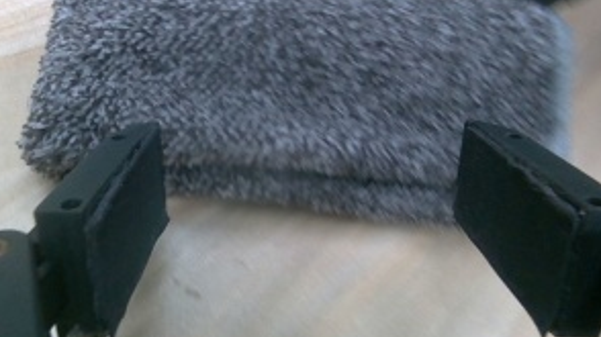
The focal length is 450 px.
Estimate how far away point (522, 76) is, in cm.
11.4
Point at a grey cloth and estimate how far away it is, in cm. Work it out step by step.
Position in the image: (311, 78)
Endpoints: (52, 28), (567, 103)
Size in pixels = sqrt((567 - 52)**2 + (103 - 28)**2) = 520 px
Physical size ~ 13.3 cm
Distance from the camera = focal length * physical size / size in pixels = 450 * 13.3 / 520 = 11.5 cm
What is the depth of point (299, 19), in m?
0.107
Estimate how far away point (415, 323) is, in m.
0.122
